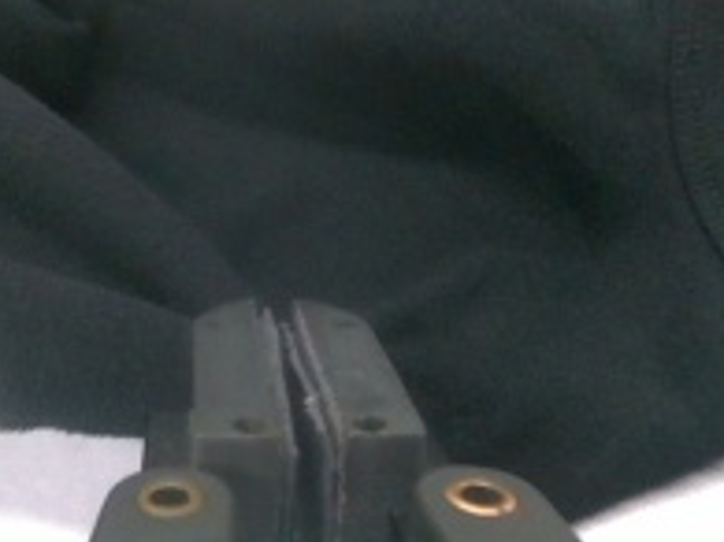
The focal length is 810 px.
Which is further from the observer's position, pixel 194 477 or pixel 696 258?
pixel 696 258

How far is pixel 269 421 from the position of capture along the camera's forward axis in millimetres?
78

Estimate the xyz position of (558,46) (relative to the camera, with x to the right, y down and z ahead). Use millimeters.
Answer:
(33, -39, 152)

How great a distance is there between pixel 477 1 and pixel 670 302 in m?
0.062

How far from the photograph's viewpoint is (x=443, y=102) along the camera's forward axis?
0.156 m

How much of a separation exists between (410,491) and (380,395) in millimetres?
11

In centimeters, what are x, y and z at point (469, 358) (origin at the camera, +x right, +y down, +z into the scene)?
(1.7, 1.4, 13.6)

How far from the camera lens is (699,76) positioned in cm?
15.2

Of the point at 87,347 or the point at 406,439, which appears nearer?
the point at 406,439

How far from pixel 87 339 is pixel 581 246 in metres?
0.087

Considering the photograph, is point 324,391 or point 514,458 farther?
point 514,458

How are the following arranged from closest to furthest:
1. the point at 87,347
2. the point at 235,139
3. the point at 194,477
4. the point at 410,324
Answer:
the point at 194,477 < the point at 87,347 < the point at 410,324 < the point at 235,139

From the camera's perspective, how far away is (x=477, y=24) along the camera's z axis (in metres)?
0.153

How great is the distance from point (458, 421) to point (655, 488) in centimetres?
3.0

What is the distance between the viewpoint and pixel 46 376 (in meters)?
0.120

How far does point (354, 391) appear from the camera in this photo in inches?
3.29

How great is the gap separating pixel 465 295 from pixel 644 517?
0.044 m

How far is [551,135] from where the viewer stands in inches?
5.94

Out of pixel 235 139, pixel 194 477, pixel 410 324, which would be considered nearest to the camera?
pixel 194 477

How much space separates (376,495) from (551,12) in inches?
4.19

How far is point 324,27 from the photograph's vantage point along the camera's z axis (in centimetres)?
15.6

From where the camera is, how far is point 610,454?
125mm

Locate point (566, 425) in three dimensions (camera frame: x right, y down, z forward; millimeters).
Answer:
(30, 23, 127)
